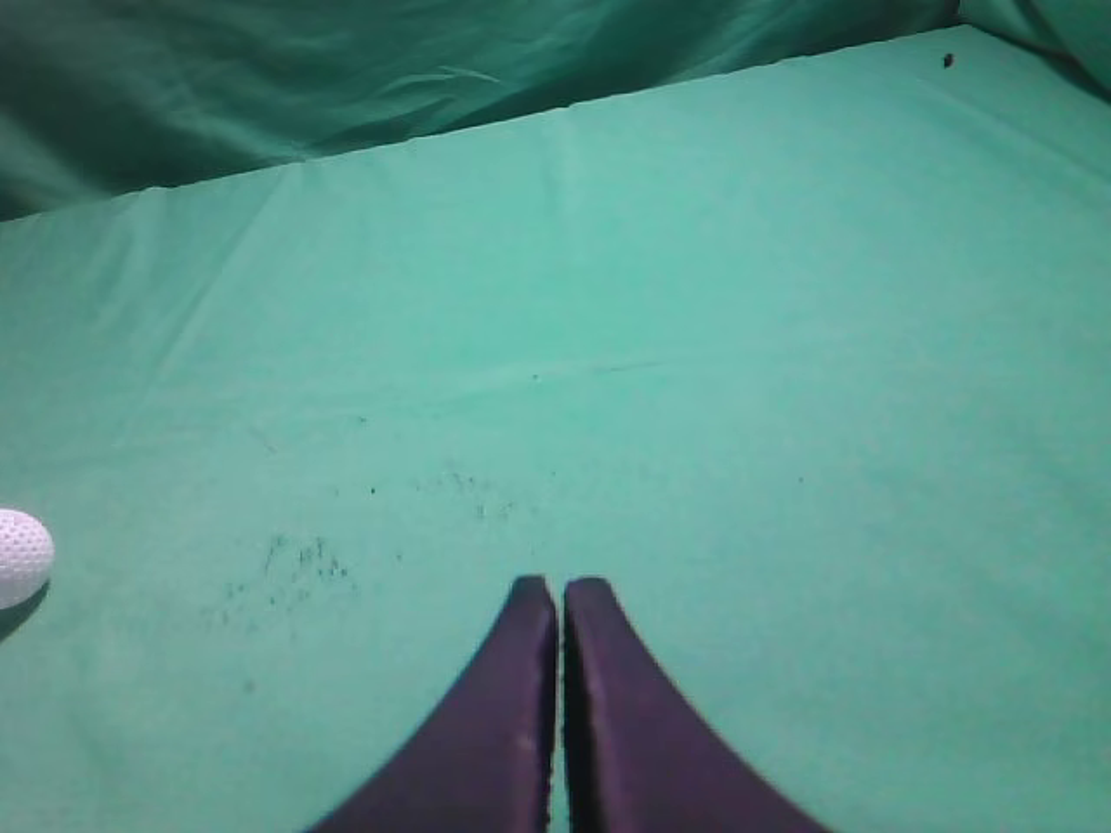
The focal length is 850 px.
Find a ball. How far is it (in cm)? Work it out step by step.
Location: (25, 538)
Endpoints: (26, 514), (26, 597)
Size in the image = 597 - 514 = 83 px
Actual size: about 3.3 cm
Distance = focal length * actual size / size in the image = 850 * 3.3 / 83 = 33.8 cm
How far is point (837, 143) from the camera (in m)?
0.520
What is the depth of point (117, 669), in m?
0.316
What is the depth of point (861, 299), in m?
0.392
